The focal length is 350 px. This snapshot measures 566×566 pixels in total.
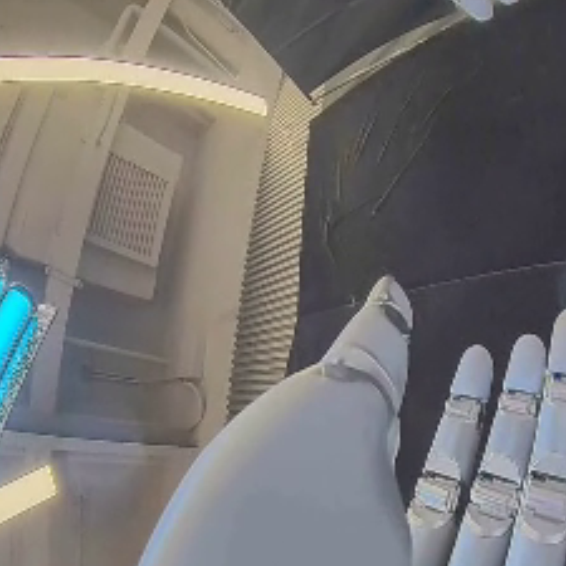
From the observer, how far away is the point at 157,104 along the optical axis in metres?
2.121

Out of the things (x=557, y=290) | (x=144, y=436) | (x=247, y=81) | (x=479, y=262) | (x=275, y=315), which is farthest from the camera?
(x=247, y=81)

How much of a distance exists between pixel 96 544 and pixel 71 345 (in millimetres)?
834

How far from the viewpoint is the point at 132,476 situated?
162.4 cm

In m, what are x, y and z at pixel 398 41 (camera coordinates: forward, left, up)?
(1.198, -0.386, 0.764)

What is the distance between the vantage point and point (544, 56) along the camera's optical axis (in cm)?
70.3

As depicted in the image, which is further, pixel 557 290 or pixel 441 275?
pixel 441 275

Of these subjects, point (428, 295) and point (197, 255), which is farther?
point (197, 255)

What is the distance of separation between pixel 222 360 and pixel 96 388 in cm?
68.8

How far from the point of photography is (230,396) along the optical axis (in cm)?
157.6

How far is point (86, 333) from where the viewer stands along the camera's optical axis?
5.465ft

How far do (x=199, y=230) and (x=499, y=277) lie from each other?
1.701 m

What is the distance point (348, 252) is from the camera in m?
1.118

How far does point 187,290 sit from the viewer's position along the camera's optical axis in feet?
6.439

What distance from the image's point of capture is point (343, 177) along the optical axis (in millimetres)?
1237

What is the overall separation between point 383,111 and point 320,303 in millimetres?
584

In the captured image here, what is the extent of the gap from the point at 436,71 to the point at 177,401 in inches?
67.02

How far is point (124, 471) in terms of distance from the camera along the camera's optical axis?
161.6cm

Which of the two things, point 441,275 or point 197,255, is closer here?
point 441,275

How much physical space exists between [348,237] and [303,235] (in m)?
0.261

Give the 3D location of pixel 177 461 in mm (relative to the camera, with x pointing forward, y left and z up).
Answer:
(1673, 585, -709)

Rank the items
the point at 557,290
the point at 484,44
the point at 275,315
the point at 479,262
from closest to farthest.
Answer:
the point at 557,290 < the point at 479,262 < the point at 484,44 < the point at 275,315

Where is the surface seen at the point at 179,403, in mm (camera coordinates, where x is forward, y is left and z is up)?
(1809, 579, -496)
